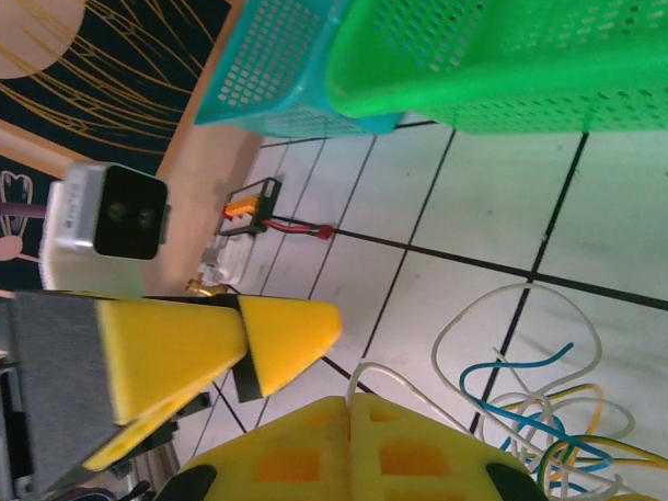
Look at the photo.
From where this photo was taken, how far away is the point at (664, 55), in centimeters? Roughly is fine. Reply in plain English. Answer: Estimated at 11 cm.
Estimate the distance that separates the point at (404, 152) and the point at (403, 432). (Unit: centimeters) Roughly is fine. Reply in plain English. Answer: I get 30 cm.
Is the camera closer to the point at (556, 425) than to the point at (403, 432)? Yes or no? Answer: no
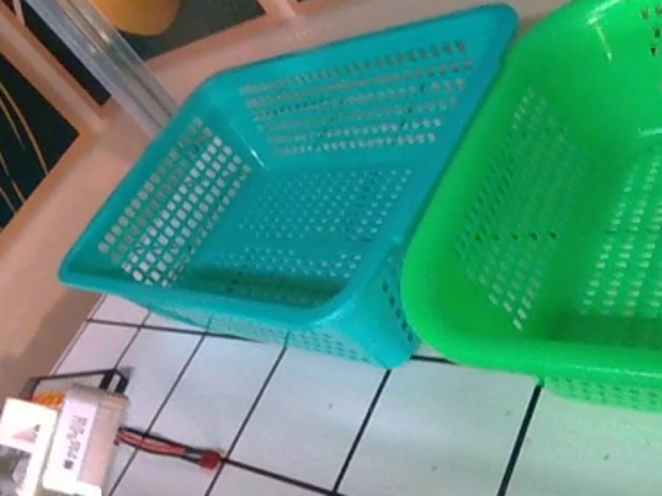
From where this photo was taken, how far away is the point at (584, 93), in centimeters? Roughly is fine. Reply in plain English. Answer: Estimated at 45 cm.
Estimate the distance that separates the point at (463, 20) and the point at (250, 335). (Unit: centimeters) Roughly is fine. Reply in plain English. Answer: I get 27 cm.
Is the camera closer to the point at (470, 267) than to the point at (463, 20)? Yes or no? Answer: yes
